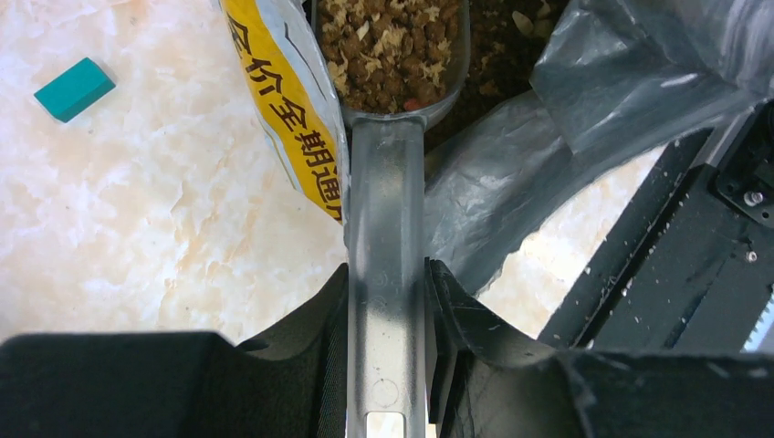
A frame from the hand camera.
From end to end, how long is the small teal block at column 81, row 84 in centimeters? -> 5.0cm
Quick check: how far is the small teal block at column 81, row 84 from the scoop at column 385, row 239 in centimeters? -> 32.7cm
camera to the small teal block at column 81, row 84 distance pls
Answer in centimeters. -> 31.0cm
